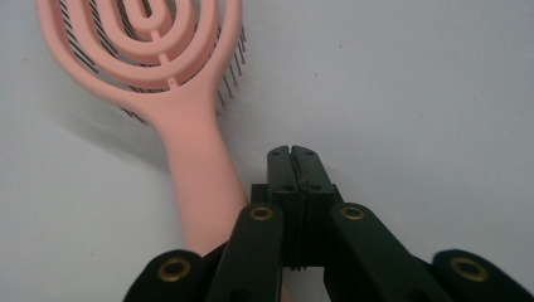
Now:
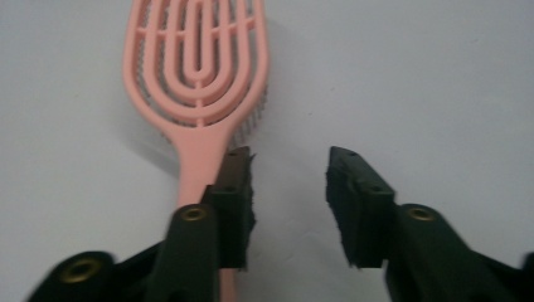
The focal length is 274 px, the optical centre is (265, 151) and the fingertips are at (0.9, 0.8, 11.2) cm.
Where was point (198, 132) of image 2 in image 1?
[174, 95]
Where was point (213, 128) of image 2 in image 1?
[191, 86]
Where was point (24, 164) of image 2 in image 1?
out of view
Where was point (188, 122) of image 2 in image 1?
[154, 87]
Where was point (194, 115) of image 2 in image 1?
[161, 74]
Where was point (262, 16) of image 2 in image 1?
out of view
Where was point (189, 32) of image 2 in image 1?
out of view
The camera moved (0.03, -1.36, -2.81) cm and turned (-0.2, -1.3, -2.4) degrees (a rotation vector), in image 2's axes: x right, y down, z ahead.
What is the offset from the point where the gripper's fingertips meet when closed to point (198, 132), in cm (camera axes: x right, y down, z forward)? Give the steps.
Match in image 1: (174, 95)
Lens distortion: small
Corrected for the turn = (174, 95) rotated by (0.2, 1.3, 2.4) degrees = (183, 91)
Disparity in y = 91 − 132 = -41 px
Pixels from centre = 91 − 151 = -60 px
Depth = (focal length × move down − pixels from centre × move ahead) / disparity = (274 × (-1.36) − (-60) × (-2.81)) / (-41) = (-372.64 − 168.6) / (-41) = -541.24 / (-41) = 13.2 cm
Right of the camera = (x − centre x) × depth / focal length = (198 − 265) × 13.2 / 274 = -3.2 cm
Down from the camera = (y − centre y) × depth / focal length = (132 − 151) × 13.2 / 274 = -0.9 cm
Offset = (right, down, depth) − fingertips = (-3.2, -0.9, 13.2) − (0.9, 0.8, 11.2) = (-4.1, -1.7, 2.0) cm
Would closing now pinch that exact spot? no
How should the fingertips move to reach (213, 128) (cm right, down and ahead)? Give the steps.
Match in image 1: (191, 86)
Lens distortion: small
Corrected for the turn = (191, 86) rotated by (0.2, 1.3, 2.4) degrees = (200, 82)
Disparity in y = 82 − 128 = -46 px
Pixels from centre = 82 − 151 = -69 px
Depth = (focal length × move down − pixels from centre × move ahead) / disparity = (274 × (-1.36) − (-69) × (-2.81)) / (-46) = (-372.64 − 193.89) / (-46) = -566.53 / (-46) = 12.3 cm
Right of the camera = (x − centre x) × depth / focal length = (213 − 265) × 12.3 / 274 = -2.3 cm
Down from the camera = (y − centre y) × depth / focal length = (128 − 151) × 12.3 / 274 = -1.0 cm
Offset = (right, down, depth) − fingertips = (-2.3, -1.0, 12.3) − (0.9, 0.8, 11.2) = (-3.2, -1.8, 1.1) cm
Would closing now pinch that exact spot? no
